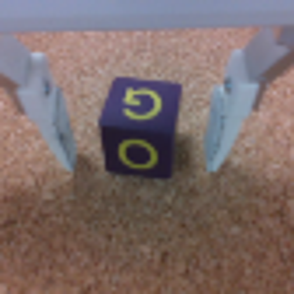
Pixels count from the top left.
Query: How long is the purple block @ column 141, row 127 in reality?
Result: Best guess, 4.4 centimeters.
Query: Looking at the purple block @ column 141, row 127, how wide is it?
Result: About 3.1 centimeters across.
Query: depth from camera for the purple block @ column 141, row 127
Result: Roughly 16.3 centimeters.
